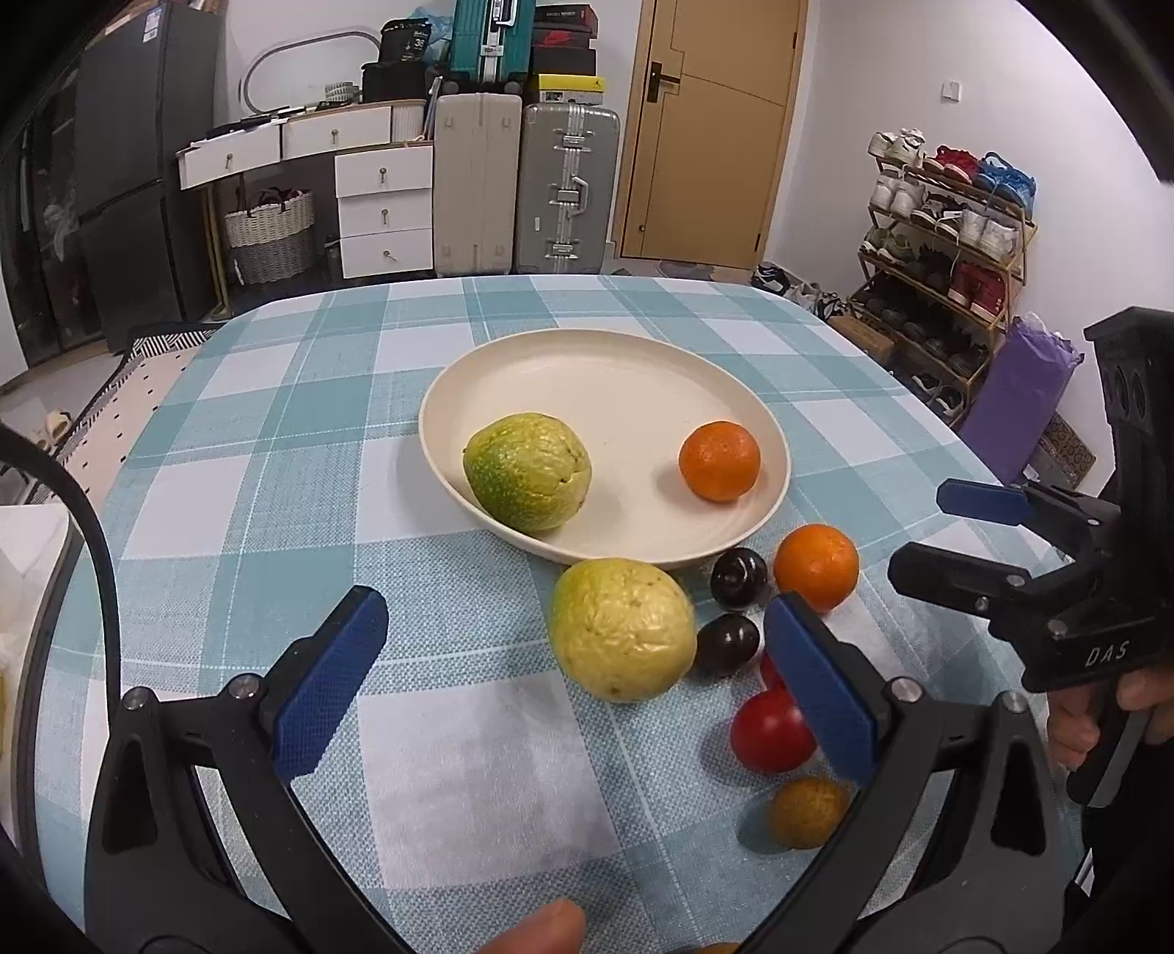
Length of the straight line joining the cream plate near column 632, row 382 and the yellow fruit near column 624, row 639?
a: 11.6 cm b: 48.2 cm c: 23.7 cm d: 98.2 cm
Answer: c
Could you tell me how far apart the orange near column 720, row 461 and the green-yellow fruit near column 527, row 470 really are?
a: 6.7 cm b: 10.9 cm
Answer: b
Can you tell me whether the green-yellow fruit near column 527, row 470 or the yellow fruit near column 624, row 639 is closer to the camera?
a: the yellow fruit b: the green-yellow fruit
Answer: a
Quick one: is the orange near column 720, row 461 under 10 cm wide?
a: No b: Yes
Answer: b
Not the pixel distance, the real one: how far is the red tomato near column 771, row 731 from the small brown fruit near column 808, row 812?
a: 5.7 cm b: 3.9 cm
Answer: b
